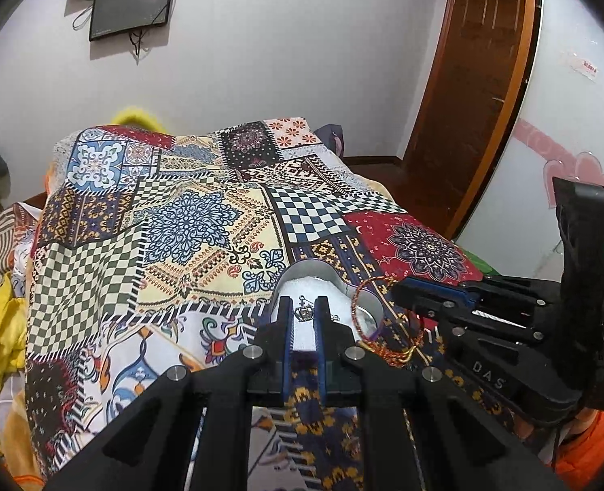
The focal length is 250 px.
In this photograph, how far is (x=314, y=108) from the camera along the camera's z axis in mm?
1388

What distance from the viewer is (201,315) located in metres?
0.190

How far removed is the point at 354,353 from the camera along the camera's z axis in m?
0.078

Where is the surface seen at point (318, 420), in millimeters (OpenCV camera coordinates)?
(12, 130, 152)

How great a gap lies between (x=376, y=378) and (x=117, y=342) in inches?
7.53

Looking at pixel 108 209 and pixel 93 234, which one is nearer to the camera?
pixel 93 234

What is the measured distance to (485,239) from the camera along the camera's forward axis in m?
0.961

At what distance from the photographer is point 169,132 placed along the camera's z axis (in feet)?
3.521

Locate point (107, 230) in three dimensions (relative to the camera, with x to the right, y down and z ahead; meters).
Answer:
(-0.313, -0.022, 0.310)

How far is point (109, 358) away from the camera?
133mm

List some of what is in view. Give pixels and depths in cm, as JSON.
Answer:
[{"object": "quilt", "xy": [183, 224], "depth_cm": 27.6}, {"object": "crown charm", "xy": [304, 314], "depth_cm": 20.8}, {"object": "white box", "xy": [325, 285], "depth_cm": 23.3}]

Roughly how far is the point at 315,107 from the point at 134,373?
1.595 meters

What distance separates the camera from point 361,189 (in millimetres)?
487

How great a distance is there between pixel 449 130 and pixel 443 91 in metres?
0.326

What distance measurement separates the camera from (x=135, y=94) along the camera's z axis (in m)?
0.839

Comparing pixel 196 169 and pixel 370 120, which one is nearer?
pixel 196 169

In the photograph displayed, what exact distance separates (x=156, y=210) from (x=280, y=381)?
1.016 ft

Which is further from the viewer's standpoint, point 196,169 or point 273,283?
point 196,169
